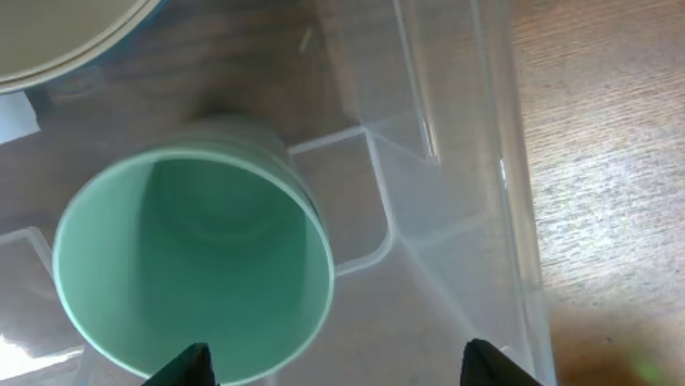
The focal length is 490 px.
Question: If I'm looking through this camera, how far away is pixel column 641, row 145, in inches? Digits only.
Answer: 10.6

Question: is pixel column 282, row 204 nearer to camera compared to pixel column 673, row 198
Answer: yes

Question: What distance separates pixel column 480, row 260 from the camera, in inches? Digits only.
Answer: 11.1

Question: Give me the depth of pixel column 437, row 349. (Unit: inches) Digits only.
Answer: 11.8

